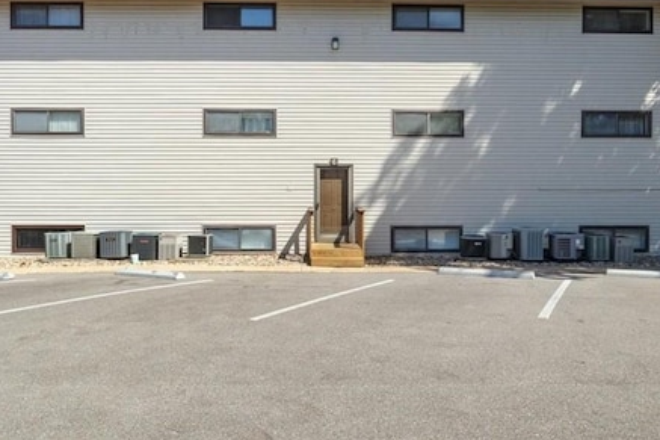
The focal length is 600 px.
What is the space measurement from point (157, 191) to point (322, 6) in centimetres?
618

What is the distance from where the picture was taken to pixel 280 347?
581 centimetres

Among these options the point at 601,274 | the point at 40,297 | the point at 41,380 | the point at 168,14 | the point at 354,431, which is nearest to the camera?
the point at 354,431

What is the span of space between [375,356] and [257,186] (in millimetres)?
9938

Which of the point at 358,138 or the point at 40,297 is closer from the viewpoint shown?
the point at 40,297

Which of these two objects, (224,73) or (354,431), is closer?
(354,431)

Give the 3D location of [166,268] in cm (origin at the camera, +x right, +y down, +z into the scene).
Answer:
(-357, 106, 1307)

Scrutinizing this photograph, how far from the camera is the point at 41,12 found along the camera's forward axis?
48.6 ft

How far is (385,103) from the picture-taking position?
15.0m

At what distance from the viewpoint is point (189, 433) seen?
12.2 ft

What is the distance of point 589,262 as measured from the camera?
14430 millimetres

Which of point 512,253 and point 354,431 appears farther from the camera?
point 512,253

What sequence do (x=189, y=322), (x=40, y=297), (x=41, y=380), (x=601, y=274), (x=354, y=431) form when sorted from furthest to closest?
(x=601, y=274), (x=40, y=297), (x=189, y=322), (x=41, y=380), (x=354, y=431)

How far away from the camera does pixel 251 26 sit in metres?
14.9

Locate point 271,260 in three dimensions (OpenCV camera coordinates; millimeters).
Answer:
(-1413, 975, 14326)

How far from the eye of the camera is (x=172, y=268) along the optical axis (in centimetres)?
1305

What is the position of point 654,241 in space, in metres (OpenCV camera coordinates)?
(8.22, 0.53, 15.24)

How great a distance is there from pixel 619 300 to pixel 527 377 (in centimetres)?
449

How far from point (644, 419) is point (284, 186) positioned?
11.7 m

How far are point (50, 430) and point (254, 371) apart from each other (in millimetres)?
1684

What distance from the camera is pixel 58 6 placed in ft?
48.5

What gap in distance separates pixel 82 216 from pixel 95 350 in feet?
33.1

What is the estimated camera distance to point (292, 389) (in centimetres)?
456
